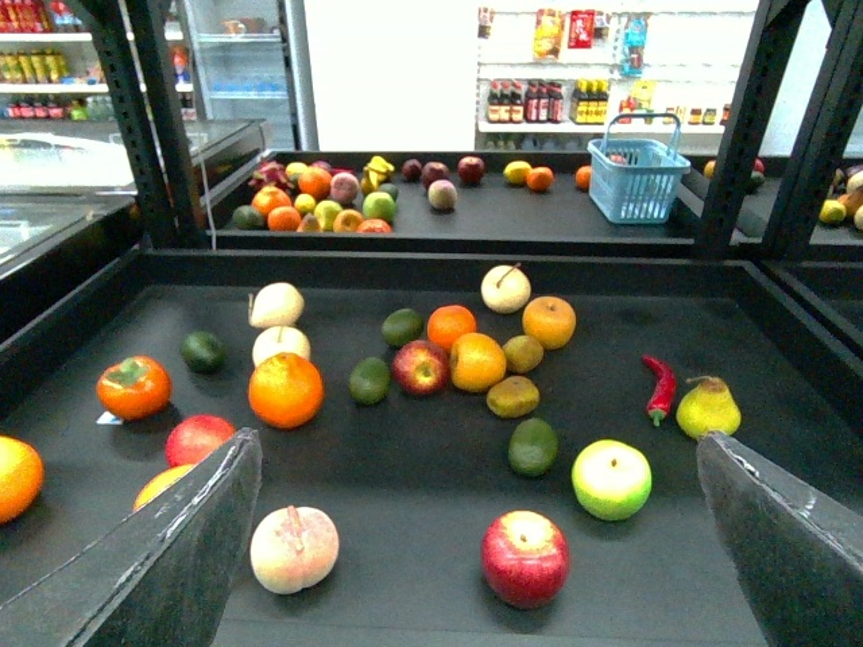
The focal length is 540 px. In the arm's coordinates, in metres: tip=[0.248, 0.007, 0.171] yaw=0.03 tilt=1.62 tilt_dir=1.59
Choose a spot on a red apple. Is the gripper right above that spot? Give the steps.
Red apple: at (526, 551)
Spot straight below the gripper: below the picture
Offset right in the picture: about 0.071 m
Offset up in the picture: about 0.260 m
Picture right, in the arm's axes = (cos(yaw), sin(yaw)) = (cos(0.03), sin(0.03)) = (1.000, 0.030)
Picture up, in the arm's axes = (-sin(yaw), cos(yaw)) = (-0.030, 1.000)
Move = offset right * picture right + offset up * picture up = 0.071 * (1.000, 0.030) + 0.260 * (-0.030, 1.000) = (0.063, 0.262) m
Target = tip + move = (0.248, 0.007) + (0.063, 0.262) = (0.311, 0.269) m
Length of the move = sqrt(0.063^2 + 0.262^2) = 0.269 m
Lined up (within 0.02 m)? 0.269 >= 0.02, so no
